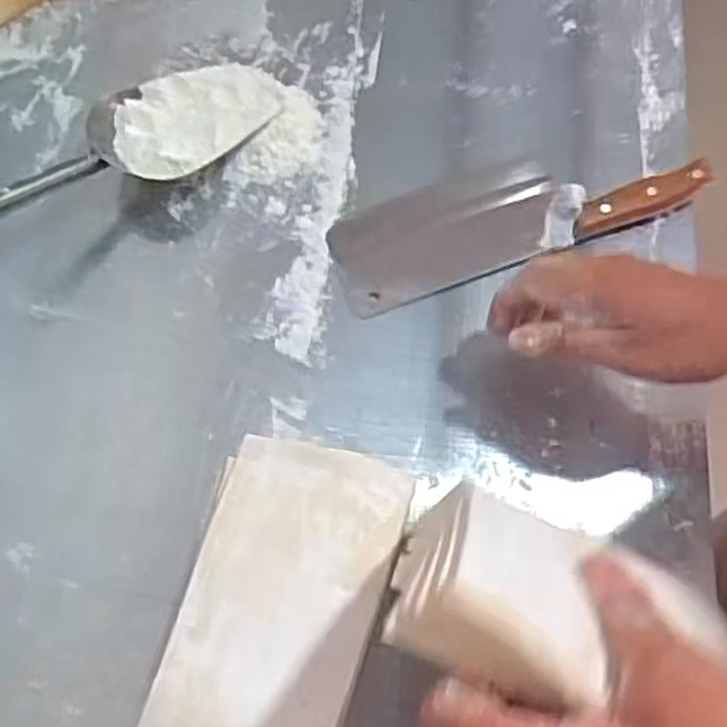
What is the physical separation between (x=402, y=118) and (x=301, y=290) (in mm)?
183

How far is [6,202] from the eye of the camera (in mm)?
610

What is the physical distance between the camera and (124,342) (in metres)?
0.65

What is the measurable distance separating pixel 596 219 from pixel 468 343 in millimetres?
143

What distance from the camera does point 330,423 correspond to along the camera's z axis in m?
0.63

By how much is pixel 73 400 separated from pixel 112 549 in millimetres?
114

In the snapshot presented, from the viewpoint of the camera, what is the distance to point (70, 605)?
1.892ft

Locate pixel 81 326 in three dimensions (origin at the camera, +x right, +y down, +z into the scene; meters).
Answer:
(-0.215, -0.028, 0.653)

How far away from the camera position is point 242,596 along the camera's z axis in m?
0.53

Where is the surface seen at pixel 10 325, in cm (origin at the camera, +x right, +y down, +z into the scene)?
(-26.9, -2.9, 65.2)

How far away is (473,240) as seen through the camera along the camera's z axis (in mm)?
690

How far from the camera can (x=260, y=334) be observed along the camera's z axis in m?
0.65

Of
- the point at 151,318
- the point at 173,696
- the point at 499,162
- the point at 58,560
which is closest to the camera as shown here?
the point at 173,696

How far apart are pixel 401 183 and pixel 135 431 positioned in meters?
0.29

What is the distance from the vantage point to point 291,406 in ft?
2.08

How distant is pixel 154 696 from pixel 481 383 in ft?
1.01

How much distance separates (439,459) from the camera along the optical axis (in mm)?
617

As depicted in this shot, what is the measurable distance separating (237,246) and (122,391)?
145mm

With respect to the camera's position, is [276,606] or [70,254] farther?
[70,254]

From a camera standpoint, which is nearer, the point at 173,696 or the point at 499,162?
the point at 173,696

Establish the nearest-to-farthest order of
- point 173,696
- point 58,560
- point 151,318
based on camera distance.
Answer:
point 173,696, point 58,560, point 151,318

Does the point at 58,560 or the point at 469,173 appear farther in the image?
the point at 469,173

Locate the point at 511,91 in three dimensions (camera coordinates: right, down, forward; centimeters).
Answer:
(12.9, -23.7, 75.3)
